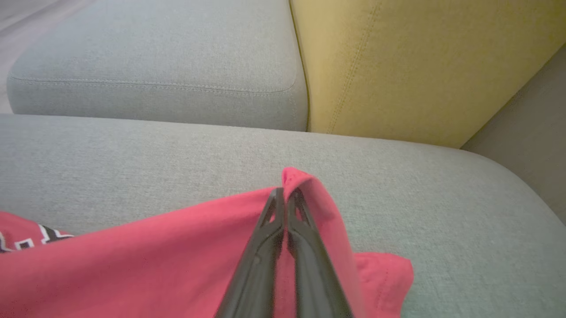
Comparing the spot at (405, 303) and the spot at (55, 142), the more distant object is the spot at (55, 142).
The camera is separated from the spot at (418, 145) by 310 mm.
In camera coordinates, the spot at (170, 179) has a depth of 196 mm.
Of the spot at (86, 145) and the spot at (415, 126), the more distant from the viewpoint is the spot at (415, 126).
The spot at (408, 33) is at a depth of 256 mm.
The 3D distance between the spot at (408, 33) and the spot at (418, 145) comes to 145 mm.
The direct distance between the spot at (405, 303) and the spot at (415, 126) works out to 301 mm.
